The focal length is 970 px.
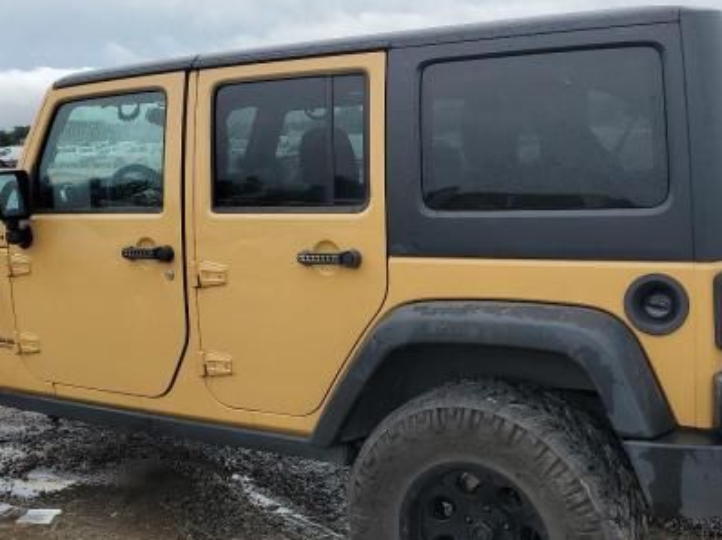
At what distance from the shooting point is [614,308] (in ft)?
9.02

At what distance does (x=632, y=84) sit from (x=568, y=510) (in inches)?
48.0

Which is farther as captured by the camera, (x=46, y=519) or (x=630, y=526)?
(x=46, y=519)

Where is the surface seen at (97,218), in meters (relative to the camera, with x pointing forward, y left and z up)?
(3.91, 1.04, 0.20)

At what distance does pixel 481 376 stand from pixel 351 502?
1.93 ft

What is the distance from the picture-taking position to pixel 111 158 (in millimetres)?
3952

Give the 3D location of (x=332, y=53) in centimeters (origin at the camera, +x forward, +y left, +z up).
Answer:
(329, 9, 72)

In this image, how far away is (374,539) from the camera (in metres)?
3.08

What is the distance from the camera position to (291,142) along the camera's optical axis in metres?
3.42

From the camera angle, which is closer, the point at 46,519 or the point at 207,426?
the point at 207,426

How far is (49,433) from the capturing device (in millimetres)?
5867

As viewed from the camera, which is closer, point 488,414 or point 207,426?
point 488,414

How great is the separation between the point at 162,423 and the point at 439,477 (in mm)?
1325

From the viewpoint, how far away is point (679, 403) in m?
2.71

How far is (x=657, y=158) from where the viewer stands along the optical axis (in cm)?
271

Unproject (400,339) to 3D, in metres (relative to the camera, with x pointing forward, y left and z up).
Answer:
(3.01, -0.12, -0.22)

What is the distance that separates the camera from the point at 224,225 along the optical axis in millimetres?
3519

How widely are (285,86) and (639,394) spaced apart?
1620mm

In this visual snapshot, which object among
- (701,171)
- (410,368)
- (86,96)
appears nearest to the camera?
(701,171)

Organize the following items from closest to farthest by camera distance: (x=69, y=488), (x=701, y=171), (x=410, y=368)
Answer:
1. (x=701, y=171)
2. (x=410, y=368)
3. (x=69, y=488)

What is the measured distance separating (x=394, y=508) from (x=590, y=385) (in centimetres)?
72

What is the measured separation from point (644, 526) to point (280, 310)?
139 centimetres

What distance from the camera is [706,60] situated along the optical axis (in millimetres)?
2647
